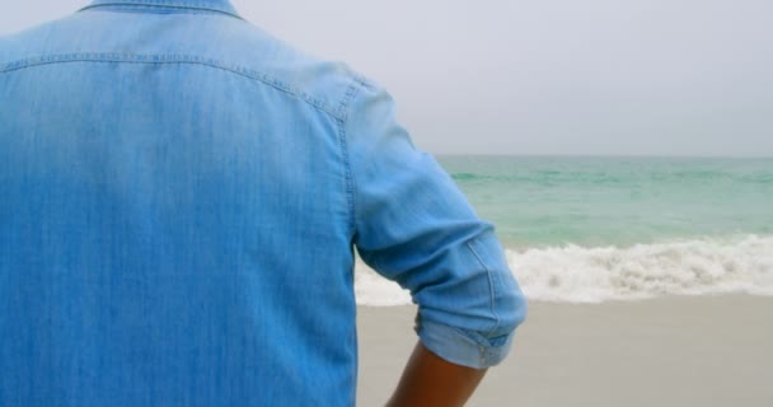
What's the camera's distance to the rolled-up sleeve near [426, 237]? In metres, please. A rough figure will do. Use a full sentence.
Looking through the camera, the rolled-up sleeve near [426, 237] is about 1.03 m away.

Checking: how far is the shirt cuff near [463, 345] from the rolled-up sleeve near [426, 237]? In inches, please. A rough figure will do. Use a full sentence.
In the real scene, the shirt cuff near [463, 345] and the rolled-up sleeve near [426, 237] are separated by 6 in, point to point.

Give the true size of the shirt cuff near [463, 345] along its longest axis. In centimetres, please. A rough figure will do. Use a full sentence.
End to end, the shirt cuff near [463, 345] spans about 11 cm.

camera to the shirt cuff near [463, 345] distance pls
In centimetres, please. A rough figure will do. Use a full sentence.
Relative to the camera, the shirt cuff near [463, 345] sits at a depth of 111 cm.

